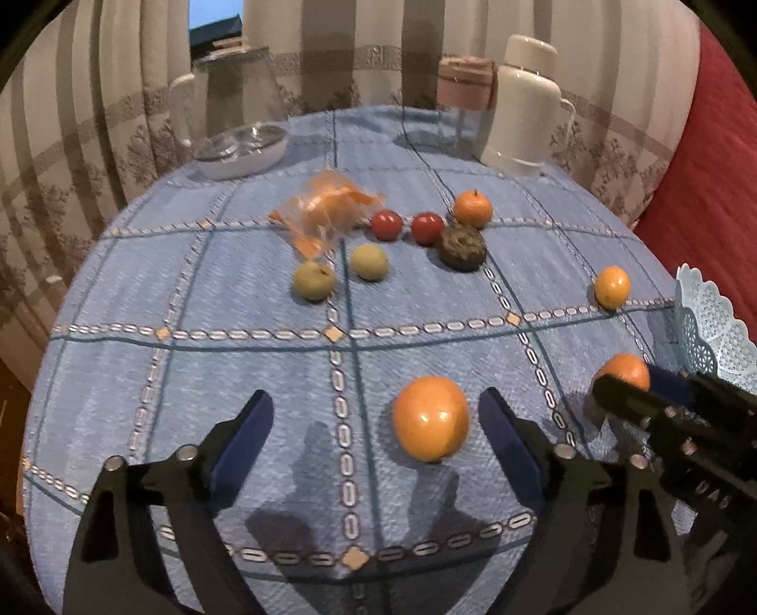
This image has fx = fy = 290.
Query: With focus locked on the jar, does the dark round fruit at pixel [462, 247] sit behind the focus or in front of the focus?
Result: in front of the focus
Query: If you stood in front of the camera looking at it, would the white flask be on your left?
Result: yes
Query: In a camera coordinate system whose z axis points into the scene, would the white flask sit at a higher z than the smooth orange at pixel [431, 417]?
Result: yes
Query: Discarding the one that sits lower in the picture, which of the jar or the smooth orange at pixel [431, 417] is kept?
Result: the jar
